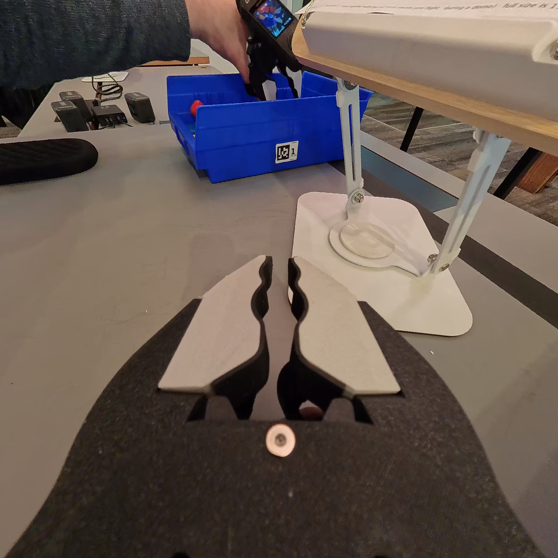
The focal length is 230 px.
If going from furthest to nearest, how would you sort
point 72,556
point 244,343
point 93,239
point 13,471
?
point 93,239 > point 13,471 > point 244,343 > point 72,556

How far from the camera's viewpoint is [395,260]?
253 millimetres

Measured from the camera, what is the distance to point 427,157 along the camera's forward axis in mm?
2315

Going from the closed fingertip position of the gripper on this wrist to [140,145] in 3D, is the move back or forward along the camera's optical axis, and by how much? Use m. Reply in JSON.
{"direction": "forward", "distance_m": 0.322}

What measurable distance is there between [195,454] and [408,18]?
0.654 feet

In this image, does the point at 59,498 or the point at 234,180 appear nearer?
the point at 59,498

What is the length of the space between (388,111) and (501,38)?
4.350 m

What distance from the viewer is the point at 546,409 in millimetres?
166

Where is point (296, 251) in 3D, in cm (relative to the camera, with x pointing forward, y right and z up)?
(26.5, 2.0, 3.1)

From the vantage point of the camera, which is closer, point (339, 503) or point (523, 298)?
point (339, 503)

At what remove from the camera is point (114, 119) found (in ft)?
2.176

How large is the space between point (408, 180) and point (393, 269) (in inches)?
9.48

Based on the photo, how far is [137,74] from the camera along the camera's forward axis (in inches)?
46.29

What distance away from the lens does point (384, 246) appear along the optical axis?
263mm

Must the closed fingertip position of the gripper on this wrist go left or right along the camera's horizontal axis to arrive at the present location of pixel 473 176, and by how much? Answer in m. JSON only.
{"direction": "right", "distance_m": 0.115}

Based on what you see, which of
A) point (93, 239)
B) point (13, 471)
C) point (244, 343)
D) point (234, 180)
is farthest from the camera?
point (234, 180)

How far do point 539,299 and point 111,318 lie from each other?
1.332 feet

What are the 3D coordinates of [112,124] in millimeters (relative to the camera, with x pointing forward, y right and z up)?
(667, -475, 441)

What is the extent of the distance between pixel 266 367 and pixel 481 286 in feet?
0.881

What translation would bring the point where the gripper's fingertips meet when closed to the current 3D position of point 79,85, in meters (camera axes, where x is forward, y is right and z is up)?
(0.854, -0.849, 0.814)

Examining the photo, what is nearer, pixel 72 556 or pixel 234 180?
pixel 72 556

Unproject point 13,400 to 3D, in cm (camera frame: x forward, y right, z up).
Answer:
(15.9, -18.1, -8.2)

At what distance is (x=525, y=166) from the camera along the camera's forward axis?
132.9 centimetres

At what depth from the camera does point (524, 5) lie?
9.3 cm

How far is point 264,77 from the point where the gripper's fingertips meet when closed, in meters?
0.412

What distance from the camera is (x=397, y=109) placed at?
3481mm

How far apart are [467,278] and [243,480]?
0.966 ft
